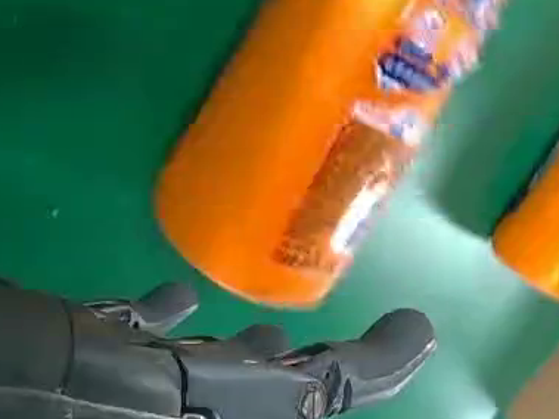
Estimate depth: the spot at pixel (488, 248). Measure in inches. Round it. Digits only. 21
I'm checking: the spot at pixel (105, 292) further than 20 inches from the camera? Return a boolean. false
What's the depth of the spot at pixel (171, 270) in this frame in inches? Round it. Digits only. 12
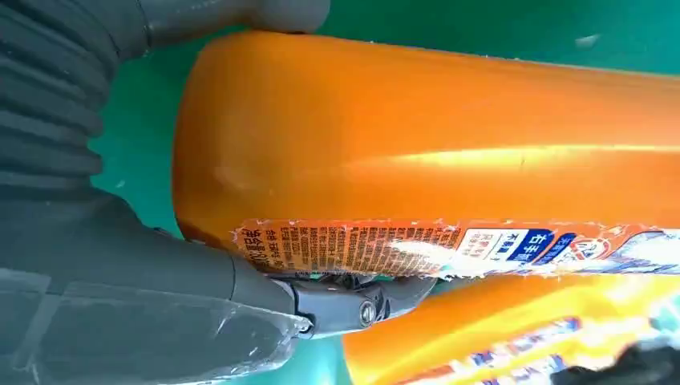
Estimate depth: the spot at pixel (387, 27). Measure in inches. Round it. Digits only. 5
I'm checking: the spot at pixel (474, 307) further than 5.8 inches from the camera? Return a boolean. true
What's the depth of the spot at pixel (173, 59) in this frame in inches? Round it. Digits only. 5
